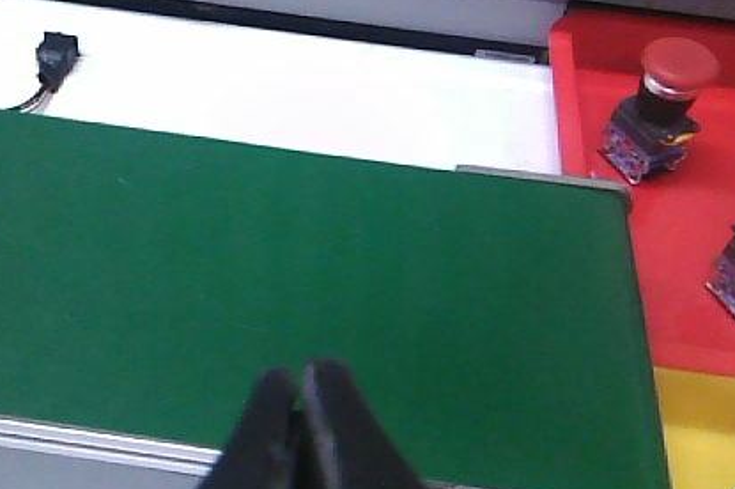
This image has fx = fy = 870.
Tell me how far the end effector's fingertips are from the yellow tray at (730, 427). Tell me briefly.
About 0.338m.

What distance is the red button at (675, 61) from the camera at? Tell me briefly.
Maybe 0.441m.

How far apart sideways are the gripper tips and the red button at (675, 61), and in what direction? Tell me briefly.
Should be 0.186m to the right.

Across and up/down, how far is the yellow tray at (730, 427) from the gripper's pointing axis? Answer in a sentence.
It's 0.187m to the right and 0.161m down in the gripper's frame.

